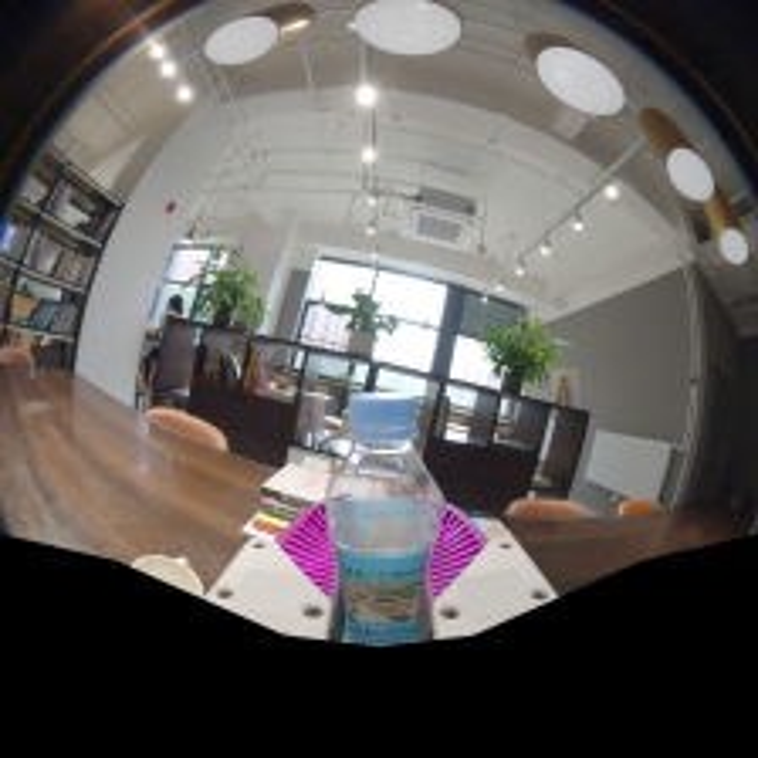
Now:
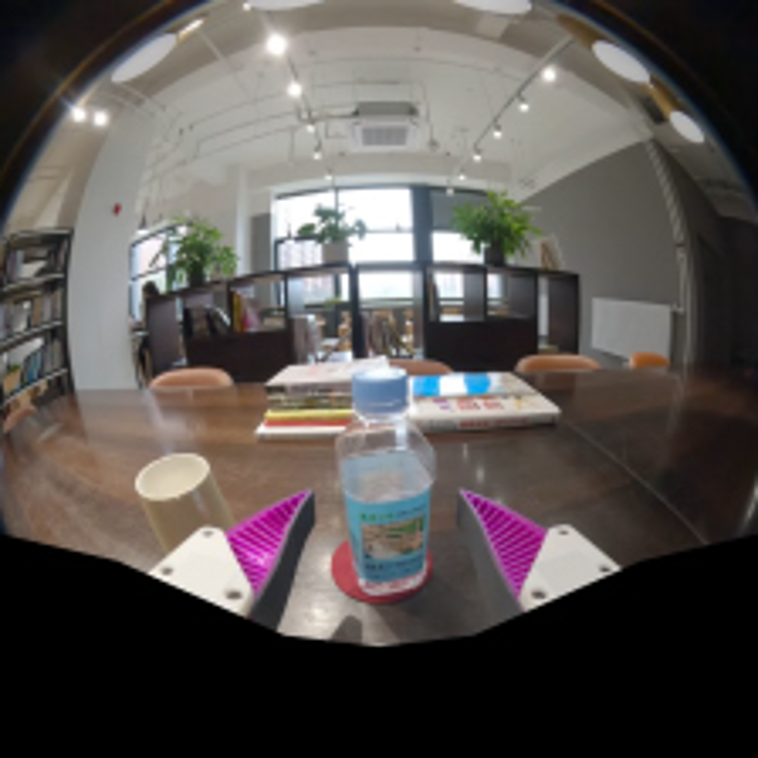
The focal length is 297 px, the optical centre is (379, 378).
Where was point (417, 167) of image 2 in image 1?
[460, 267]
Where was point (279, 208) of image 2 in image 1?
[320, 269]
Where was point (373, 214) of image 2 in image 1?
[407, 305]
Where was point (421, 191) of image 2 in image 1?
[457, 292]
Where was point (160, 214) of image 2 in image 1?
[209, 231]
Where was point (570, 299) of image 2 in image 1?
[575, 435]
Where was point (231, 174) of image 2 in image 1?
[286, 219]
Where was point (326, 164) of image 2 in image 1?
[376, 240]
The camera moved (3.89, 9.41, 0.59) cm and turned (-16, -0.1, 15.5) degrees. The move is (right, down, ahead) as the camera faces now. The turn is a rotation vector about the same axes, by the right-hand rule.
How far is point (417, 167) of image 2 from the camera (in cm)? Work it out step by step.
Match in image 1: (460, 267)
Lens distortion: too large to triangulate
Estimated depth: about 479.4 cm
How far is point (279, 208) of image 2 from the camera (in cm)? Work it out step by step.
Match in image 1: (320, 269)
Lens distortion: too large to triangulate
Estimated depth: about 541.9 cm
